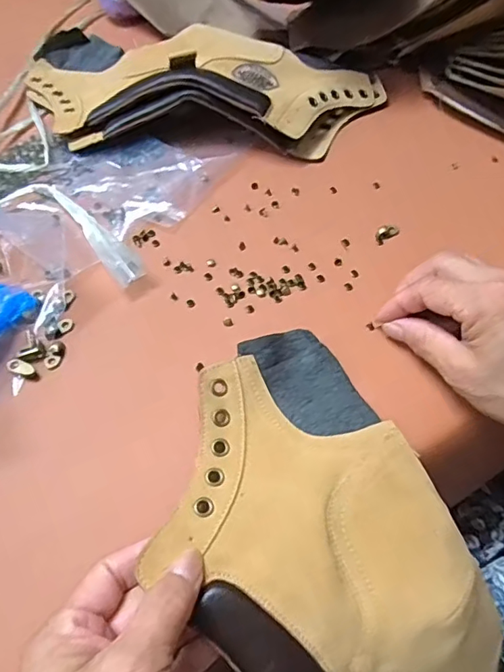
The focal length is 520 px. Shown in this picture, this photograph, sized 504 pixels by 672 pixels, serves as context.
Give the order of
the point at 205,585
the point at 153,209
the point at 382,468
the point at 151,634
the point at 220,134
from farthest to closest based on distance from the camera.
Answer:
the point at 220,134
the point at 153,209
the point at 382,468
the point at 205,585
the point at 151,634

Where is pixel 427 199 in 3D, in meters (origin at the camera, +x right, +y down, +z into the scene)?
(0.138, -0.107, 0.405)

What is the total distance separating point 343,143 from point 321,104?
36 millimetres

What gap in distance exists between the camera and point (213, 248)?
14.45 inches

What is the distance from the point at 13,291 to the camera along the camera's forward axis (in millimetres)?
342

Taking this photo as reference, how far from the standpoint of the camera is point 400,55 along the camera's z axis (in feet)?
1.548

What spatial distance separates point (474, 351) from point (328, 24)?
0.400m

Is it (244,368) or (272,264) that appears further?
(272,264)

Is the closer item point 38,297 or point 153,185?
point 38,297

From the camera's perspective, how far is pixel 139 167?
0.412m

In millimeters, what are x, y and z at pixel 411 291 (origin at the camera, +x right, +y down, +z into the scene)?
(90, -25, 294)

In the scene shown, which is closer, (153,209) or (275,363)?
(275,363)

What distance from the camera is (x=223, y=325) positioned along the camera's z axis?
33.2 cm

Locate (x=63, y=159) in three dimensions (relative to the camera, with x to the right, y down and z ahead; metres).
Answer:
(-0.154, -0.143, 0.420)

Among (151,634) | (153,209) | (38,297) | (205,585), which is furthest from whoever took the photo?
(153,209)

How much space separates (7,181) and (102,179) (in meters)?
0.077

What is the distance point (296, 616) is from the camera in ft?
0.759

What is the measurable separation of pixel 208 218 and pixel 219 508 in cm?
21.9

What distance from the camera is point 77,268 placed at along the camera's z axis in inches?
13.90

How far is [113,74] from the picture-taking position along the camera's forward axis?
469mm

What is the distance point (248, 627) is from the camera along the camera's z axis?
22.7cm

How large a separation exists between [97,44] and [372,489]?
480 mm

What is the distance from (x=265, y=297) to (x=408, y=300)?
0.093 meters
